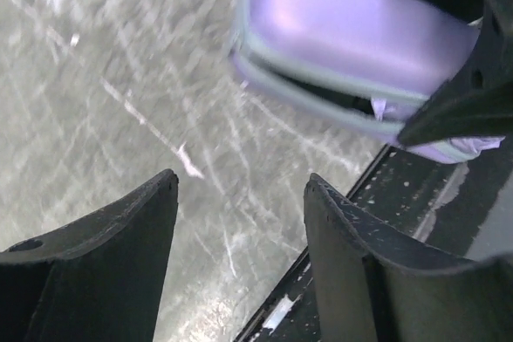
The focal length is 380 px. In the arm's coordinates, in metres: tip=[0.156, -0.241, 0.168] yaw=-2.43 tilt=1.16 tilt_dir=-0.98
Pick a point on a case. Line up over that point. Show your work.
Case: pixel (343, 47)
Where the gripper would land: (192, 206)
Error right in the picture ≈ 0.041 m
Error up in the picture ≈ 0.056 m
Picture right, in the arm's axes = (cos(yaw), sin(yaw)) = (cos(-2.43), sin(-2.43)) = (-0.757, -0.653)
Picture up, in the arm's axes = (-sin(yaw), cos(yaw)) = (0.653, -0.757)
Move = error right * picture right + error up * picture up = 0.041 * (-0.757, -0.653) + 0.056 * (0.653, -0.757) = (0.006, -0.069) m
Goal = tip + move = (0.156, -0.241) + (0.006, -0.069) = (0.162, -0.310) m
Distance to move = sqrt(0.006^2 + (-0.069)^2) = 0.069 m
Lined up before the move (within 0.02 m)? 0.069 >= 0.02, so no
